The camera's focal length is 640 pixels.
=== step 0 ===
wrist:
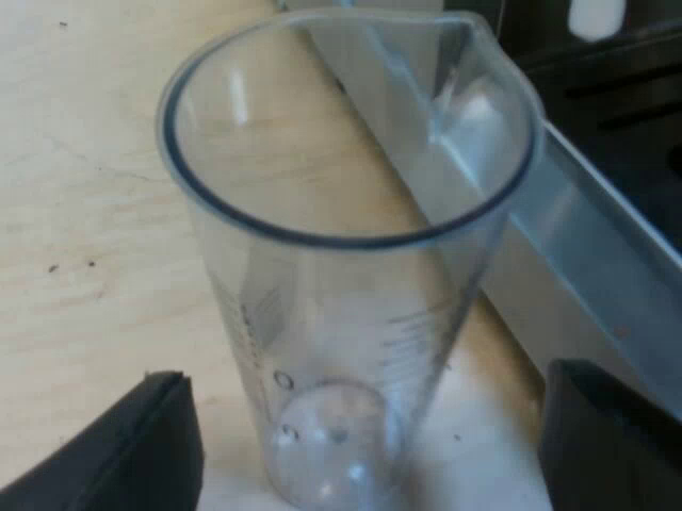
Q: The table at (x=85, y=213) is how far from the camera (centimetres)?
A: 23.0 centimeters
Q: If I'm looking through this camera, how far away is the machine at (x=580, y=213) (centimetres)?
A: 16.3 centimeters
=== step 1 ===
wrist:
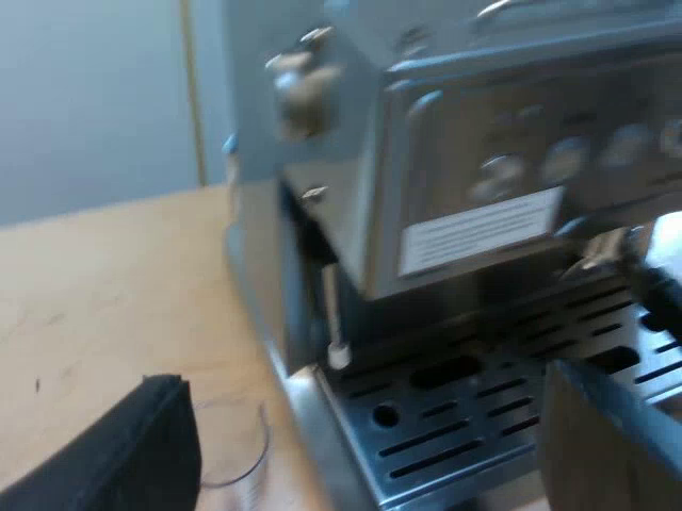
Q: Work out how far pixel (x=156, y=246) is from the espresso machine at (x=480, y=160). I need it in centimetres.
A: 44.8 centimeters
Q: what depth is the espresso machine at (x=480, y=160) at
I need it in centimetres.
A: 23.3 centimeters
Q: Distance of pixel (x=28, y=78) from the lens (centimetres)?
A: 97.4 centimeters
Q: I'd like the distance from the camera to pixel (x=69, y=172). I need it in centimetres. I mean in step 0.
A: 24.3 centimeters
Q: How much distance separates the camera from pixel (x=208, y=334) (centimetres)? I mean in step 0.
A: 20.0 centimeters
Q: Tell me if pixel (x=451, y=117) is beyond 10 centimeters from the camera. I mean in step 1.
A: yes
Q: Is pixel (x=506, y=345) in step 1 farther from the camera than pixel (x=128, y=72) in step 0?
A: yes
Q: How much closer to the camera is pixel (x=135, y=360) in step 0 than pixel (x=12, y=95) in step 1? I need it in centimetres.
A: 78.4 centimeters
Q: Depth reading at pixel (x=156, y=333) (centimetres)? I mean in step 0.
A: 19.9 centimeters
